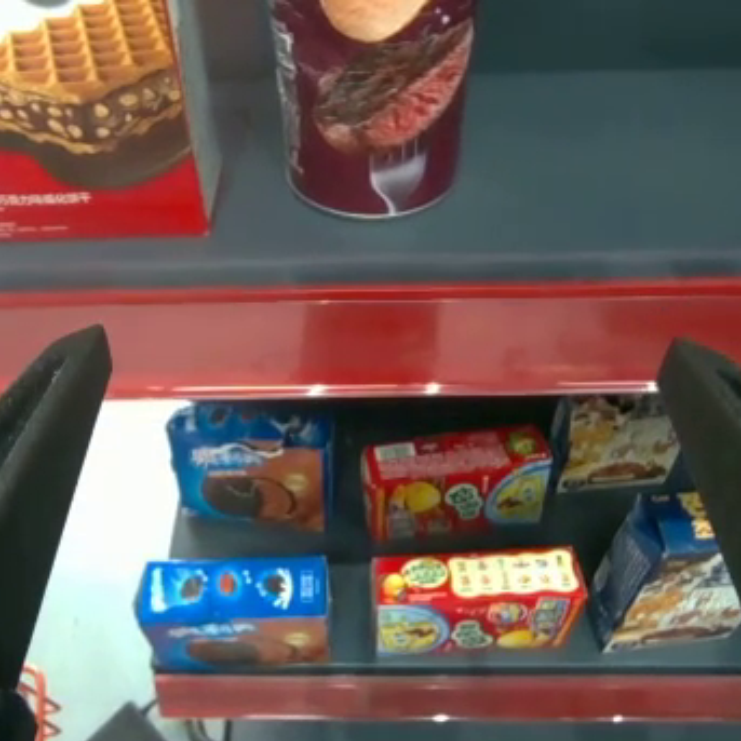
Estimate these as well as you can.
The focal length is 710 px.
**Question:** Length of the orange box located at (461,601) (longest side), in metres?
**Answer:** Around 0.142 m long.

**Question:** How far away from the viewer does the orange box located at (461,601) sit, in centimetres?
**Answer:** 48.1 cm or so.

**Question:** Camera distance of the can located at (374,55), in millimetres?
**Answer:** 211 mm.

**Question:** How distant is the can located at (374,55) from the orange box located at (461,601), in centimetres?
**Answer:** Around 36.9 cm.

